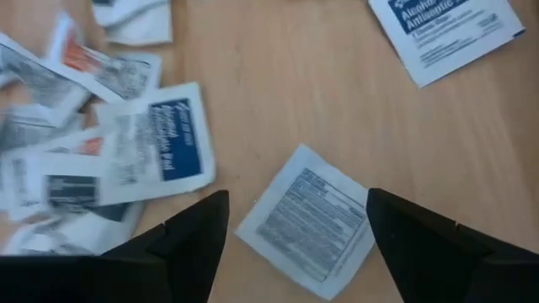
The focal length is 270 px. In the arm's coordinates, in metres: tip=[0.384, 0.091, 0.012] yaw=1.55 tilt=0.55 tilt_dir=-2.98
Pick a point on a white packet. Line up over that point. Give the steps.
White packet: pixel (304, 227)
Going straight down, the gripper lands at: (297, 198)
Gap right in the picture ≈ 0.003 m
Gap up in the picture ≈ -0.013 m
Picture right, in the arm's axes = (cos(yaw), sin(yaw)) = (cos(1.55), sin(1.55)) = (0.021, 1.000)
Picture up, in the arm's axes = (-sin(yaw), cos(yaw)) = (-1.000, 0.021)
Move = gap right · picture right + gap up · picture up = 0.003 · (0.021, 1.000) + (-0.013) · (-1.000, 0.021) = (0.013, 0.003) m
New position = tip + move = (0.384, 0.091) + (0.013, 0.003) = (0.397, 0.094) m
Length of the move = √(0.013² + 0.003²) = 0.013 m
Lined up already (within 0.02 m)? 0.013 < 0.02, so yes
